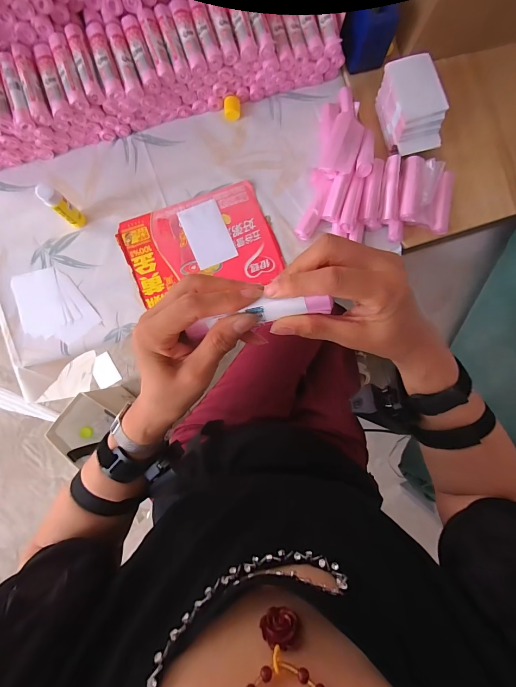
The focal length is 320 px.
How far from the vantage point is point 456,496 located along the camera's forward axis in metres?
0.347

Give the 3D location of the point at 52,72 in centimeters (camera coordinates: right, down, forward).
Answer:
(-34.1, -45.1, 52.7)

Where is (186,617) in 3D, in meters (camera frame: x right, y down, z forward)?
(-0.044, 0.167, 0.193)

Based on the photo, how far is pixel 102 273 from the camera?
0.609 metres

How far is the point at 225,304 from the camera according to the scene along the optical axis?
22.5 centimetres

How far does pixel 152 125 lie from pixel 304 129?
0.997ft

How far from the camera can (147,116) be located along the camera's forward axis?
1.996ft

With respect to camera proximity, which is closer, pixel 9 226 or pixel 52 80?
pixel 52 80

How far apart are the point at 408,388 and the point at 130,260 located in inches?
20.95

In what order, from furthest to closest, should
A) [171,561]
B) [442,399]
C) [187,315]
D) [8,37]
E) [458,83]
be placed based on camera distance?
[458,83] > [8,37] > [442,399] > [171,561] > [187,315]

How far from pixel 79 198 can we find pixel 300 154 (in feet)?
1.457

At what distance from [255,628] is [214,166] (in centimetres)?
69.9

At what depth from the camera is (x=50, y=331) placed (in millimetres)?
598

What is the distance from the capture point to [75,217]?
1.904 feet

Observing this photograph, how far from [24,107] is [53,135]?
0.179ft

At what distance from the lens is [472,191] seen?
0.652 metres

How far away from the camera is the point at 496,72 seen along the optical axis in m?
0.663

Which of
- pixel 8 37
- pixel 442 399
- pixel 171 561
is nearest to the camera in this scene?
pixel 171 561

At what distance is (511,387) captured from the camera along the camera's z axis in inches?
23.23

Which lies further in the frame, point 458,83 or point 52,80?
point 458,83

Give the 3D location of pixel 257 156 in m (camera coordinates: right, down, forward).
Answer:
(-0.002, -0.383, 0.649)

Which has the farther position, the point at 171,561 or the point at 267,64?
the point at 267,64

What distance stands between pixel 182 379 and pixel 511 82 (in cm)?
91.7
